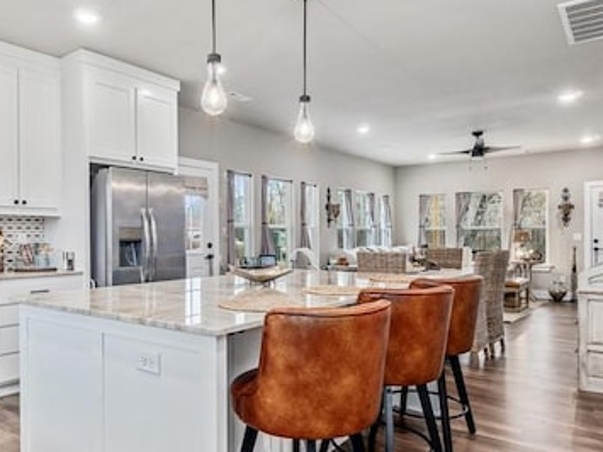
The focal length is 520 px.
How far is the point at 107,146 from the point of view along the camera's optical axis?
4.32 meters

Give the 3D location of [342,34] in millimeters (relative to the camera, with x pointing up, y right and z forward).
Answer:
(1450, 291, 4074)

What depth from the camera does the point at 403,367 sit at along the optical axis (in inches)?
91.3

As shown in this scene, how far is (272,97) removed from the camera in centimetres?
578

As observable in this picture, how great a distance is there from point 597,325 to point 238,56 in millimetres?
3526

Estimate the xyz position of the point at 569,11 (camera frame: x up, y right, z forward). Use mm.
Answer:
(1441, 1782, 3773)

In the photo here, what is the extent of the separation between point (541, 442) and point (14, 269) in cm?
404

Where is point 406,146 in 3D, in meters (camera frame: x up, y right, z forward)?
(1.33, 1.74, 9.11)

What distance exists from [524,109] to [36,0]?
5568mm

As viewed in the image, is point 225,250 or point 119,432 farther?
point 225,250

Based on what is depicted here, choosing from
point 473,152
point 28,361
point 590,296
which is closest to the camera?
point 28,361

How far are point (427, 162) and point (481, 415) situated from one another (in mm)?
7990

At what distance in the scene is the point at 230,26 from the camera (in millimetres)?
3809

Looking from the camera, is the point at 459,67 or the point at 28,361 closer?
the point at 28,361

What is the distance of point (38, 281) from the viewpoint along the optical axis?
3.82 metres

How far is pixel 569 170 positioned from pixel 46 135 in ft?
29.1

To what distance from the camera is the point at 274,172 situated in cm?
767

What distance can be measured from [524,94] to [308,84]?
7.95 feet

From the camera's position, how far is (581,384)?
419 cm

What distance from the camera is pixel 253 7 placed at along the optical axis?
3510 millimetres

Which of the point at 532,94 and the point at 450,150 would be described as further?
the point at 450,150

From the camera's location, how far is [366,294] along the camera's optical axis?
7.83ft

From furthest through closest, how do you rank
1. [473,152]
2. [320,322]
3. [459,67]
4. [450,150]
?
[450,150] → [473,152] → [459,67] → [320,322]
